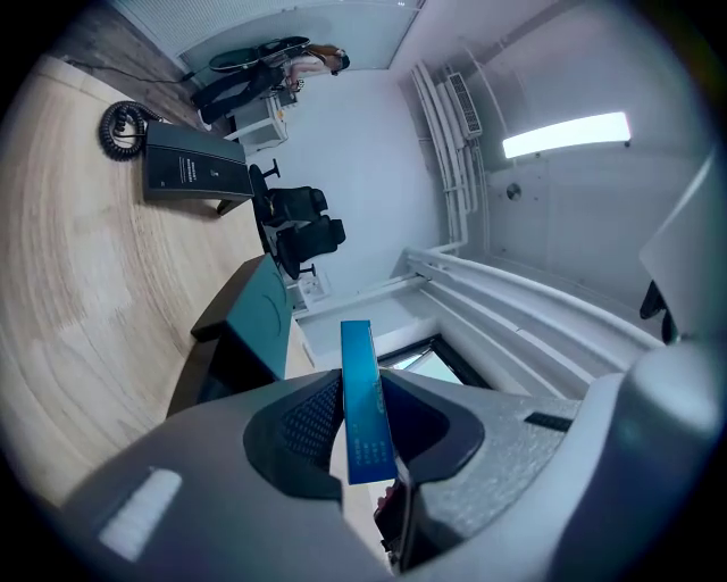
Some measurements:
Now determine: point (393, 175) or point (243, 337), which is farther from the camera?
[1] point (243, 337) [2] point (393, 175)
[2]
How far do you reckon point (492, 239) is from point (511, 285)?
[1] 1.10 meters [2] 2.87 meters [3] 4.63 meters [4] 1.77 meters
[4]
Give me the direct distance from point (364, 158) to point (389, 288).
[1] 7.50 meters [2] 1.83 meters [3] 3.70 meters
[2]
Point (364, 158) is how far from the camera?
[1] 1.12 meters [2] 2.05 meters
[2]
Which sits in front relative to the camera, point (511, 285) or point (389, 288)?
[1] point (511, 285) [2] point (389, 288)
[1]
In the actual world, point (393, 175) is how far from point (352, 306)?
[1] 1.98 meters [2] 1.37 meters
[1]
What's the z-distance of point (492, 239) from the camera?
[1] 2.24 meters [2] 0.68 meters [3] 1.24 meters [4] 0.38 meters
[1]
